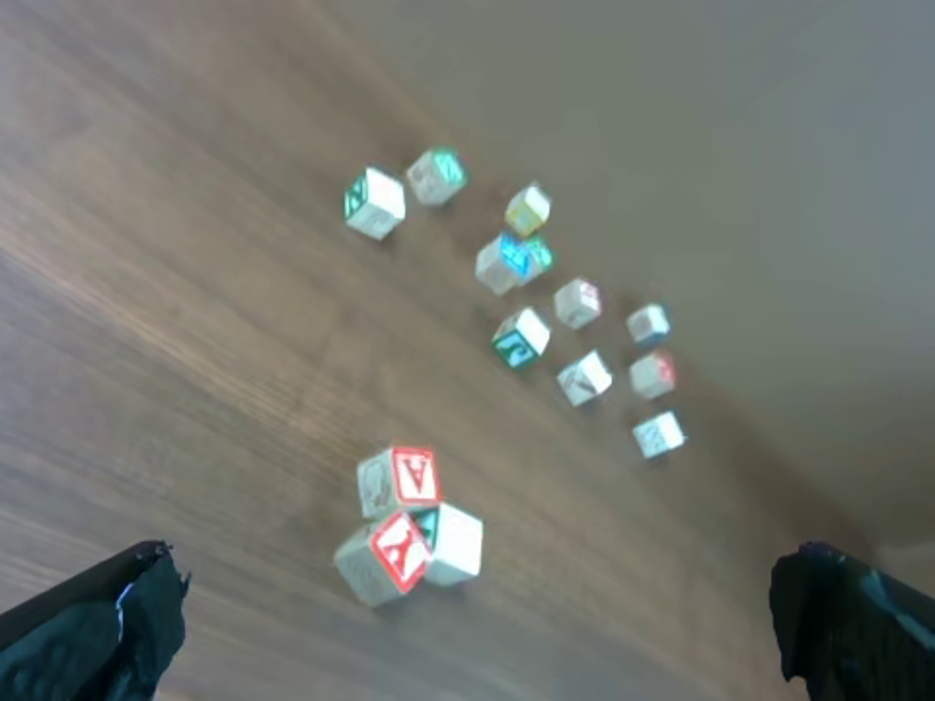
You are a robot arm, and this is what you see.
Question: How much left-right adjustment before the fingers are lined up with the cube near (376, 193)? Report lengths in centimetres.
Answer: I'd say 7.3 cm to the left.

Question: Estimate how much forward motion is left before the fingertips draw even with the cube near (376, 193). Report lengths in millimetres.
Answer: That'd be 346 mm.

